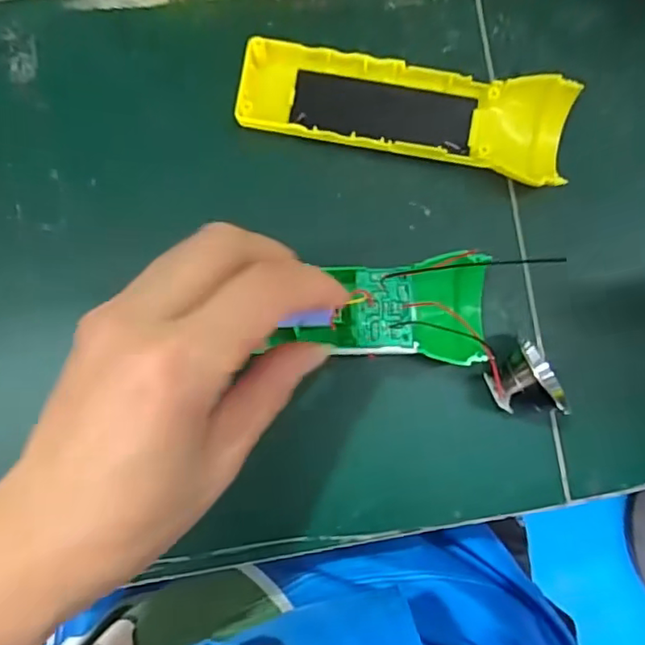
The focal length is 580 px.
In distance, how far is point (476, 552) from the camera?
1.173ft

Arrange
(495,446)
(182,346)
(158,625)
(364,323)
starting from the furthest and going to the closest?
(158,625) > (495,446) > (364,323) > (182,346)

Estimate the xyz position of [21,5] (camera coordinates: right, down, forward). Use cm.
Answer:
(-15.0, -15.8, 28.8)

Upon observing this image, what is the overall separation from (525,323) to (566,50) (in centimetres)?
14.5

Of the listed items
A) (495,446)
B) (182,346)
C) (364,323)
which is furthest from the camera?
(495,446)

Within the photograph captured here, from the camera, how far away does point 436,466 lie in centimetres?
29.1

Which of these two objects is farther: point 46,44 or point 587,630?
point 587,630

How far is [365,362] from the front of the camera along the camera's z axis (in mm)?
289

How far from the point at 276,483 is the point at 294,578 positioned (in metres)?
0.077

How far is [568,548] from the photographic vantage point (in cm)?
107.8

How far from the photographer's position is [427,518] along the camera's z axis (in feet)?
0.946

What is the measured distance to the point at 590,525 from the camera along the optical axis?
3.488 ft

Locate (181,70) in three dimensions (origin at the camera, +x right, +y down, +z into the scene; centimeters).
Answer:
(-7.2, -12.9, 29.5)

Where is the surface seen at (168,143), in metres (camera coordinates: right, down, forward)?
(-0.079, -0.092, 0.297)

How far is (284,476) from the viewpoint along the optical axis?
0.285 m

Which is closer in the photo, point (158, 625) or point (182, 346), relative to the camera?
point (182, 346)

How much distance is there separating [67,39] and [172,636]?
0.324m

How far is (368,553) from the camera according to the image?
0.339m

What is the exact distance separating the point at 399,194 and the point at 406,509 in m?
0.159

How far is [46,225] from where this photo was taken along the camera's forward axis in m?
0.286

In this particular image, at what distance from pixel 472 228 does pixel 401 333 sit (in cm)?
7.5

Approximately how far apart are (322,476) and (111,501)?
13.4 cm

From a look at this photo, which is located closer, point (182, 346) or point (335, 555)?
point (182, 346)
